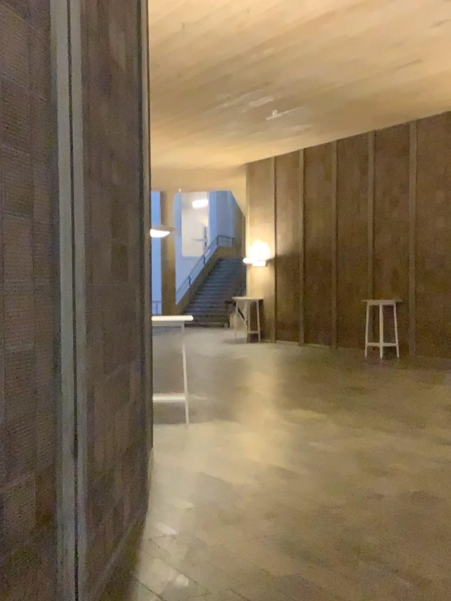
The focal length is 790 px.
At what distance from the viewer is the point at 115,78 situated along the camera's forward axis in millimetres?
4608

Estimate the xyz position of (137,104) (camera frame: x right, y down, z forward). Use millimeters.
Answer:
(-532, -1182, 4800)

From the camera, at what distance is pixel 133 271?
15.7 feet

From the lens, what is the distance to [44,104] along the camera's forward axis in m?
3.22

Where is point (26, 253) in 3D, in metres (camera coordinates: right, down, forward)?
(-0.77, -0.18, 3.05)

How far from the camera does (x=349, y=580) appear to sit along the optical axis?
403 centimetres

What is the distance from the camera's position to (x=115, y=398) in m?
4.59

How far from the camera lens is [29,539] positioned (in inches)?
122

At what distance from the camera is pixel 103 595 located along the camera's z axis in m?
3.84

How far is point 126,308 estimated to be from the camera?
4.70 m

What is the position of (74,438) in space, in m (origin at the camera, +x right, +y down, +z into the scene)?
(-0.67, 0.61, 3.48)

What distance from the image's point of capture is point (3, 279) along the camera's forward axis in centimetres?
285
